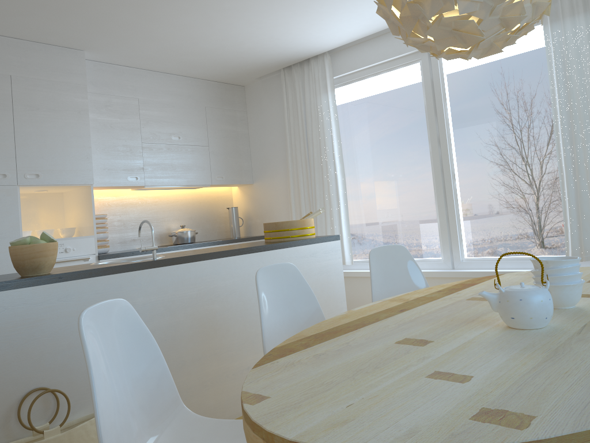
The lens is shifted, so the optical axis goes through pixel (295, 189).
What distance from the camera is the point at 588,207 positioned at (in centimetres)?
348

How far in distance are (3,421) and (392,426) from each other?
1.87 metres

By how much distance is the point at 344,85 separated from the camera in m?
5.08

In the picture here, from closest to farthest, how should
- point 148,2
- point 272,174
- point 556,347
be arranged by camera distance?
point 556,347
point 148,2
point 272,174

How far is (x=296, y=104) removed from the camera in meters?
5.34

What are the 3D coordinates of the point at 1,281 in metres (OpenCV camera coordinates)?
(-1.23, 0.38, 2.14)

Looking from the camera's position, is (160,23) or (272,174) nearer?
(160,23)

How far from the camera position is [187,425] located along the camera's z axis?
161 cm

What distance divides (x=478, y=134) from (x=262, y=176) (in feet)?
8.20

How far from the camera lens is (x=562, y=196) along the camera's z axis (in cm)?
365

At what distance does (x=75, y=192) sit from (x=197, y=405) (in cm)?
255

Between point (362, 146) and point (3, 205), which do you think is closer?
point (3, 205)

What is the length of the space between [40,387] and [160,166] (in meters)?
3.07

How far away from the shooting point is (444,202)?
14.3 ft

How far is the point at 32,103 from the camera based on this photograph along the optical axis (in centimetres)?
402

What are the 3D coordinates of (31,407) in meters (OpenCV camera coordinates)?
(-1.04, 0.86, 2.02)

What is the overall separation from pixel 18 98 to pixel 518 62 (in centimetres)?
388

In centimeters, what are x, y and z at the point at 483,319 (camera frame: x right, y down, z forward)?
(58, 40, 158)

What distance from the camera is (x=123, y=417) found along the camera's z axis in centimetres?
143

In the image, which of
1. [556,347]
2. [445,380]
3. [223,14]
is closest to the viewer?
[445,380]

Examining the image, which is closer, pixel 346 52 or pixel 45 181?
pixel 45 181

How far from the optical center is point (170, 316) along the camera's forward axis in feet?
8.74

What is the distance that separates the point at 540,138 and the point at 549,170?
254 mm
